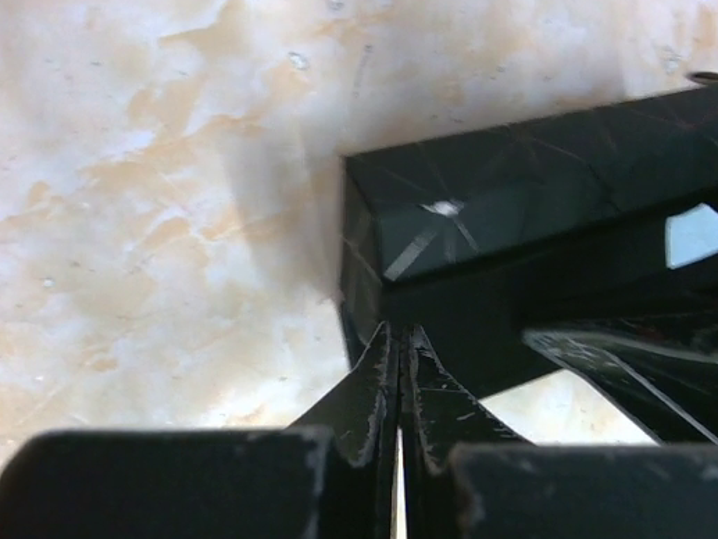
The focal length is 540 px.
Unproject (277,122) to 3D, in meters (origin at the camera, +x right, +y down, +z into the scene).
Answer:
(-0.026, -0.048, 0.179)

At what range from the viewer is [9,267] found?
161 mm

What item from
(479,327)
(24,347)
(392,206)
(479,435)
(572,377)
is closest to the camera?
(479,435)

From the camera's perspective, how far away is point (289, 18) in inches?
6.93

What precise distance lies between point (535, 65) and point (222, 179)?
12.7cm

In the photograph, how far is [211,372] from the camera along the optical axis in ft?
0.603

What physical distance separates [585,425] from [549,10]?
0.179m

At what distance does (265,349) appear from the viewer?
0.189 m

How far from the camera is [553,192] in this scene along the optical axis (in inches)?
6.30

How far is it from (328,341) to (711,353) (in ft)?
0.394

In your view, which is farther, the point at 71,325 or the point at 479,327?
the point at 479,327

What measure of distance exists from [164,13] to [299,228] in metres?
0.076

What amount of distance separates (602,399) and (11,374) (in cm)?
22.9

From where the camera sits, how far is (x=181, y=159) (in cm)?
17.2

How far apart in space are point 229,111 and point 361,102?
1.75 inches

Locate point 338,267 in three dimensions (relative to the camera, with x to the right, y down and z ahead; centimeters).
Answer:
(-0.7, -0.1, 19.3)

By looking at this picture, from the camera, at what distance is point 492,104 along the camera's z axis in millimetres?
204

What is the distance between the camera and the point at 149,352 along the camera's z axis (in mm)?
177

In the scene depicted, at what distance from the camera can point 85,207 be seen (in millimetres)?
165

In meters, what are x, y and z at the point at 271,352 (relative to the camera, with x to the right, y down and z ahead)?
(-0.030, 0.028, 0.189)

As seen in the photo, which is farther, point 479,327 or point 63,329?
point 479,327

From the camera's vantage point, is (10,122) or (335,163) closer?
(10,122)

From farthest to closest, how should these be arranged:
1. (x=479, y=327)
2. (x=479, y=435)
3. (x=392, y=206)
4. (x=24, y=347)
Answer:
(x=479, y=327) → (x=24, y=347) → (x=392, y=206) → (x=479, y=435)
